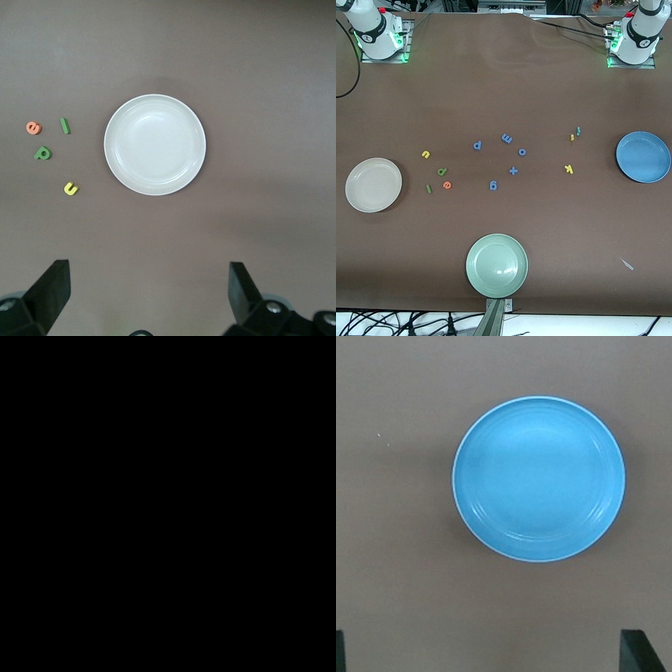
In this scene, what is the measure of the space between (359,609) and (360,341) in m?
0.341

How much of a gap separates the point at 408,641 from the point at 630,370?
0.445 meters

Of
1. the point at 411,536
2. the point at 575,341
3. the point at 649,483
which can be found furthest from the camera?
the point at 411,536

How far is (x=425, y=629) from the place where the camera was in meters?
0.631

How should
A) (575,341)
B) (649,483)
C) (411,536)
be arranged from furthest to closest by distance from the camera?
(411,536), (649,483), (575,341)

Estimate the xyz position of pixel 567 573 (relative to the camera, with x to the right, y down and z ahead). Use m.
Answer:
(0.081, 0.087, 0.596)

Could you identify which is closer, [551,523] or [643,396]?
[643,396]

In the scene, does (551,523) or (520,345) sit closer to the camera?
(520,345)

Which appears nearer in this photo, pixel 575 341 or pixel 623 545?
pixel 575 341

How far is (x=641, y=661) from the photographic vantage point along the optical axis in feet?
0.427

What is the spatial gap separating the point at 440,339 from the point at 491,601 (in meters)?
0.331

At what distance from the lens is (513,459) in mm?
547

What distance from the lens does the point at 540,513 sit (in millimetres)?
565

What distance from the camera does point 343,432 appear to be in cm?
55.1

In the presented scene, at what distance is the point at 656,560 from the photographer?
0.585 metres

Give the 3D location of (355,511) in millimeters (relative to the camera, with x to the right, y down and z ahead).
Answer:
(-182, 8, 582)

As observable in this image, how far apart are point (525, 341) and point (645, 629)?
0.394 m

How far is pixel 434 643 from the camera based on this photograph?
2.090 feet

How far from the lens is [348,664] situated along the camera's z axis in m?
0.653

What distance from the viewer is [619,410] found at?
1.729 feet

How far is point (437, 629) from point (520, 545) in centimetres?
16.8

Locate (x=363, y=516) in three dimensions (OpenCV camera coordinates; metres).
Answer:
(-0.174, 0.014, 0.584)

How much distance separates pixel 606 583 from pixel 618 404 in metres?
0.226
